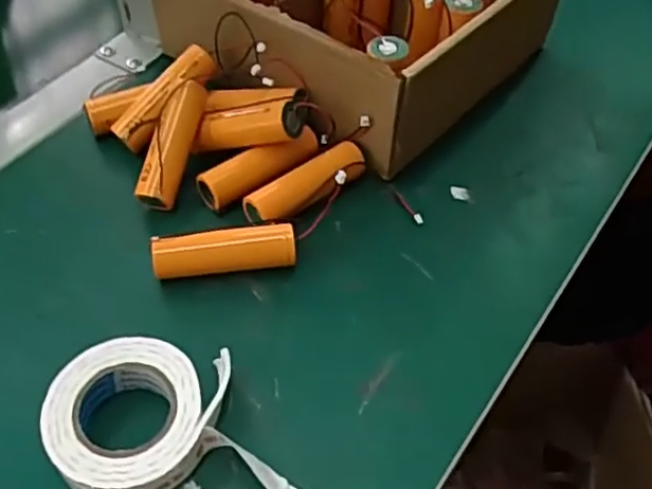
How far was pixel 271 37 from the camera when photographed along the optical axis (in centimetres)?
38.7

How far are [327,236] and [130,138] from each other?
12.8 cm

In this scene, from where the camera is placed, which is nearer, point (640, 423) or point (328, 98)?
point (328, 98)

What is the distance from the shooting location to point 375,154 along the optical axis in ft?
1.307

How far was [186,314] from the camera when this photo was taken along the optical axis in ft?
1.137

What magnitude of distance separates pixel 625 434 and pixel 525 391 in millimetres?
202

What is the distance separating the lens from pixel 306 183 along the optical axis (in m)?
0.378

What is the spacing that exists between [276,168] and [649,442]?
559 millimetres

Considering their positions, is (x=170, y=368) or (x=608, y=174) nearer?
(x=170, y=368)

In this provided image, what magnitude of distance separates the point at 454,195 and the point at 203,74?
0.161 m

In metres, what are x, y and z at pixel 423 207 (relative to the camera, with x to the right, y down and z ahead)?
(0.054, -0.020, 0.396)

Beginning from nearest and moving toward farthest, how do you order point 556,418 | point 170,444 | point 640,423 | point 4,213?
point 170,444
point 4,213
point 640,423
point 556,418

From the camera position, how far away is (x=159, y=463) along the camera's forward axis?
27.9 cm

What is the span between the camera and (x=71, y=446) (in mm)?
280

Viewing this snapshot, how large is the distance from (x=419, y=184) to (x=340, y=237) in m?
0.061

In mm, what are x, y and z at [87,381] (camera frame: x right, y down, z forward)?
(-102, 59, 298)

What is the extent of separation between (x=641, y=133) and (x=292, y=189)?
226mm

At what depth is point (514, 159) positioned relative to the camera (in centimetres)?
42.2

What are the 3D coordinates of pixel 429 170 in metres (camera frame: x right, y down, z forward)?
(0.059, -0.043, 0.414)

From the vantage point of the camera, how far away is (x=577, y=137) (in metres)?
0.436

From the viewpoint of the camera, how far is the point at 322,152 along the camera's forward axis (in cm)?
40.1

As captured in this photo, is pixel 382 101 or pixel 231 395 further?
pixel 382 101

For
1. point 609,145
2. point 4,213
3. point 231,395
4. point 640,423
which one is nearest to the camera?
point 231,395
